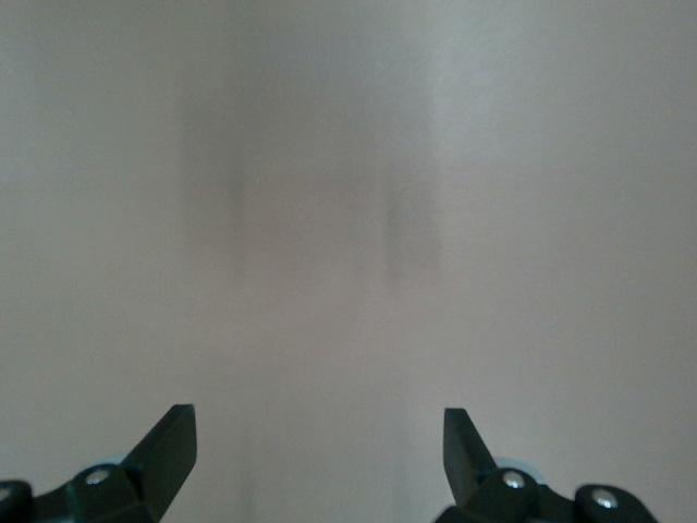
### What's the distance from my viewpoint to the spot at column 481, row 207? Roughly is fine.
About 255 millimetres

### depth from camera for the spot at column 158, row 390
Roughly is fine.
About 277 millimetres

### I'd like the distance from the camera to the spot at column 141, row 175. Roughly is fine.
About 280 millimetres

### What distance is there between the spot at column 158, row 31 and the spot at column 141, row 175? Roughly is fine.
About 98 millimetres

